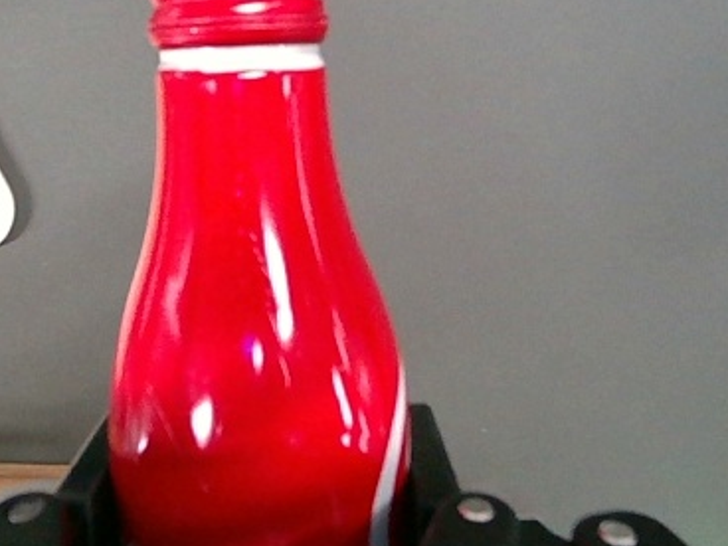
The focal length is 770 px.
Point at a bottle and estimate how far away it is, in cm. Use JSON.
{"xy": [258, 436], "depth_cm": 11.0}
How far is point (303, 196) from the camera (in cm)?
11.5
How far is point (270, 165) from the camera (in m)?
0.112
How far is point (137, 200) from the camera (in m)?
0.522
